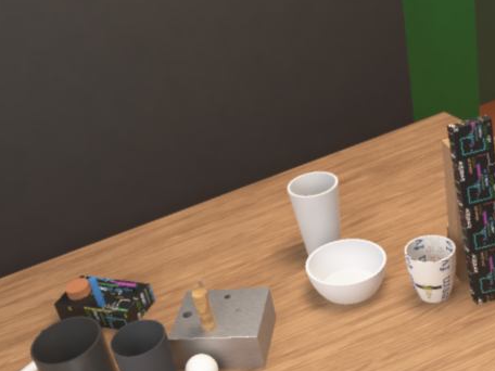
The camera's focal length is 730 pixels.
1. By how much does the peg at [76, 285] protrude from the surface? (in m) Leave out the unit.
0.013
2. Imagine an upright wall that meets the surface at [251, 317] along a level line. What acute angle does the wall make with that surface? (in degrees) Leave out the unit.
90
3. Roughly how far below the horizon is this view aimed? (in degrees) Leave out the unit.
27
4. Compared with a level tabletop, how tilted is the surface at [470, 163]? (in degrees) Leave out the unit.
79
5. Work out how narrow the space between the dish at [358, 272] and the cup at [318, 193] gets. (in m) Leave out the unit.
0.014
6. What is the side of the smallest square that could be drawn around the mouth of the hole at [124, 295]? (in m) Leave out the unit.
0.035
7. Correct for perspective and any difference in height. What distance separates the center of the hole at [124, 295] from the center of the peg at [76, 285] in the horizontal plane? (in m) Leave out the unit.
0.078
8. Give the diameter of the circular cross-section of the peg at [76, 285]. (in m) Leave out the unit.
0.035
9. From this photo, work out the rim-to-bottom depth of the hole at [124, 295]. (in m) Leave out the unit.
0.005
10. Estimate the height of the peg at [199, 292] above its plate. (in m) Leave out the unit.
0.052
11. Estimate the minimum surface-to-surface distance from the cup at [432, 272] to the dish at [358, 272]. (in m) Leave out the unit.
0.030
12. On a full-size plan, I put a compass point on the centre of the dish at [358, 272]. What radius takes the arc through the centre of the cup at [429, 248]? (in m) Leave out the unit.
0.109
